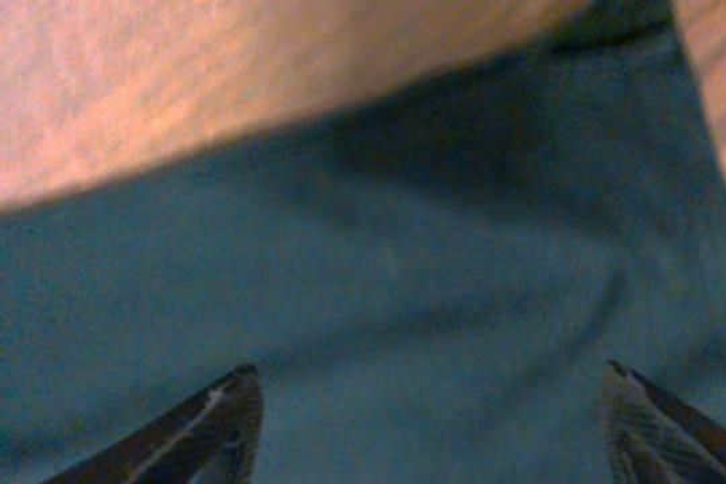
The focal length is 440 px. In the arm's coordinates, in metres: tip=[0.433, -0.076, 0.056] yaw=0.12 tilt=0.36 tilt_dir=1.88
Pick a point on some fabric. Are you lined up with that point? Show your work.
Fabric: pixel (476, 237)
Going straight down, the gripper lands at: (439, 322)
Error right in the image ≈ 0.013 m
Error up in the image ≈ 0.032 m
Image right, in the arm's axes = (cos(yaw), sin(yaw)) = (cos(0.12), sin(0.12)) = (0.993, 0.120)
Image up, in the arm's axes = (-sin(yaw), cos(yaw)) = (-0.120, 0.993)
Move = error right × image right + error up × image up = 0.013 × (0.993, 0.120) + 0.032 × (-0.120, 0.993) = (0.009, 0.033) m
New position = tip + move = (0.433, -0.076) + (0.009, 0.033) = (0.442, -0.043) m
Length of the move = √(0.009² + 0.033²) = 0.034 m
Lined up (within 0.02 m)? 0.034 ≥ 0.02, so no
